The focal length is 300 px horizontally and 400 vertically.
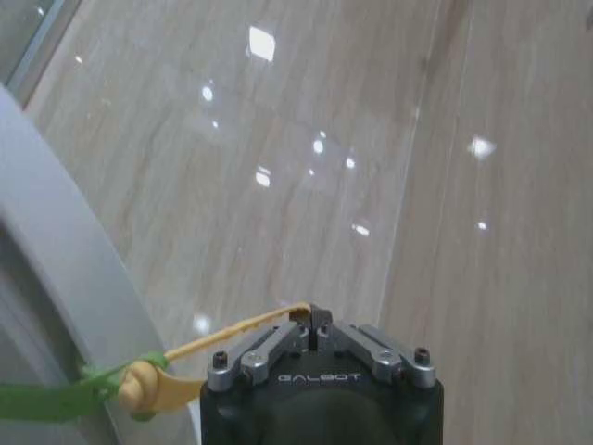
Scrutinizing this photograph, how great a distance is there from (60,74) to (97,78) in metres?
0.10

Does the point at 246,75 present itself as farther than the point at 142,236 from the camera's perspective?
Yes

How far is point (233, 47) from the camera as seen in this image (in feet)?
2.82

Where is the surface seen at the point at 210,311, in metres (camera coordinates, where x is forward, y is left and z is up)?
(0.712, 0.210, -0.152)

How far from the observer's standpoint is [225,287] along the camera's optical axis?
72.5cm

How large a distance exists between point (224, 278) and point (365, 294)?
13.77 inches

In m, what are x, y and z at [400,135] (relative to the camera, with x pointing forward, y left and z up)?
(0.838, -0.285, 0.189)

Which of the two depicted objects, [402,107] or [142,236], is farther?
[402,107]

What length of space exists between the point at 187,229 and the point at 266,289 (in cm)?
22.9

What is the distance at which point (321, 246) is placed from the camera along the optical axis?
30.07 inches

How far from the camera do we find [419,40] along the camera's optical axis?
90.5 cm

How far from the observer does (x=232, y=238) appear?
29.50 inches

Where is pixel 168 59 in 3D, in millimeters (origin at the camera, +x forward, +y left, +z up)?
(839, 368, 349)

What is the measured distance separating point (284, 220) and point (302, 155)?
0.468 ft

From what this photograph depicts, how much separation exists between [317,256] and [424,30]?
629 mm

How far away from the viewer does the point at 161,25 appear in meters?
0.86

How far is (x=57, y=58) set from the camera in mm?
824

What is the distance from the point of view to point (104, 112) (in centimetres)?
79.9

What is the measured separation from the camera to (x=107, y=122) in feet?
2.60

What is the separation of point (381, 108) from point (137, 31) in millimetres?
716
